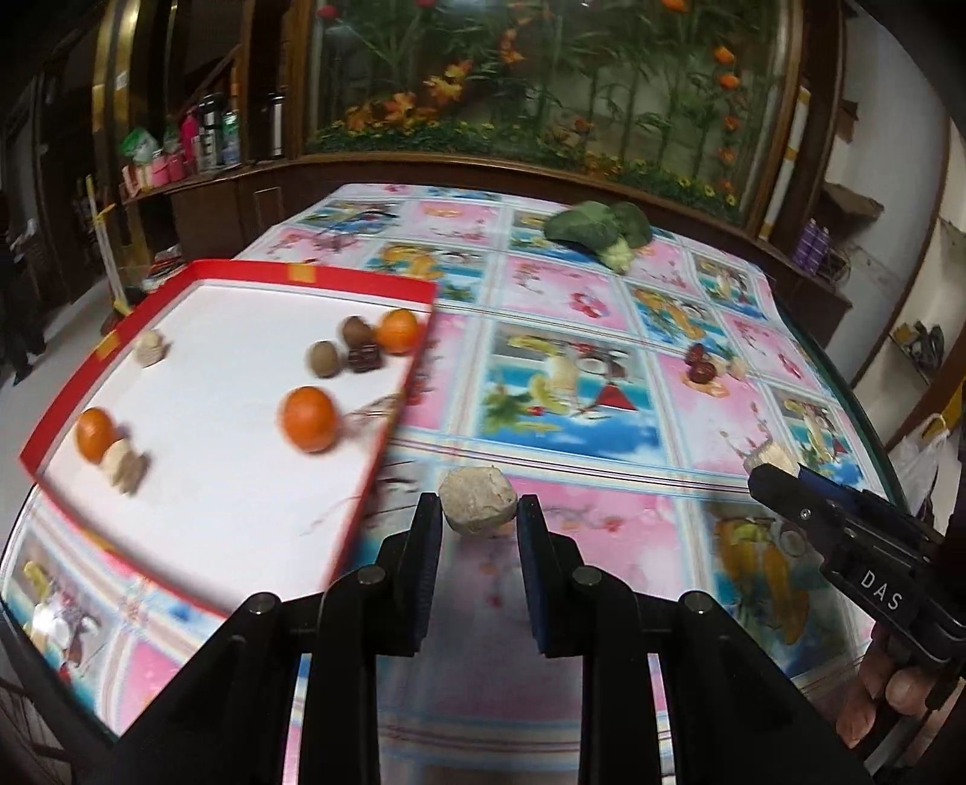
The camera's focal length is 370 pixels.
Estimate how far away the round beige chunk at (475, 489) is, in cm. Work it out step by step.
Physical size ≈ 2.4 cm
Edge pixels: (467, 466), (489, 530)
Size in the image = √((489 - 467)² + (530 - 466)²) = 68 px
Distance from the camera = focal length · physical size / size in the image = 370 · 2.4 / 68 = 13.1 cm
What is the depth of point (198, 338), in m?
0.229
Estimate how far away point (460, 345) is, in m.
0.272
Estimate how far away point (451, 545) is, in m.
0.165
